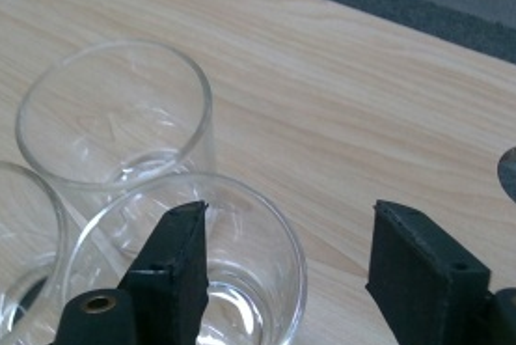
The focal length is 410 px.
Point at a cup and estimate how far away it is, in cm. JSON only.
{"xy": [116, 127], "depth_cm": 19.3}
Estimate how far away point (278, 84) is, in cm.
26.8
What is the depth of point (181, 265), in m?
0.075
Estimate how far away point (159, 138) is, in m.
0.216
